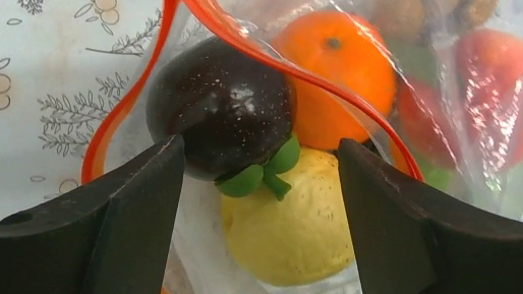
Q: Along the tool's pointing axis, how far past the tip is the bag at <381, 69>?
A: 5.3 cm
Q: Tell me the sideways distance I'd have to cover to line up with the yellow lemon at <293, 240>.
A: 1.5 cm to the right
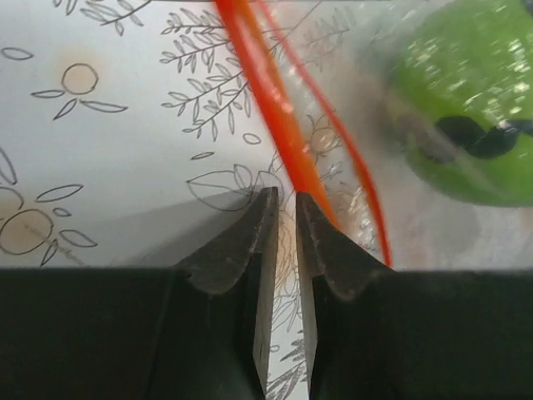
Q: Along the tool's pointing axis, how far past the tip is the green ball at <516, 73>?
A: 2.0 cm
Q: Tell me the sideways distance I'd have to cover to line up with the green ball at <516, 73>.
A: 7.2 cm to the right
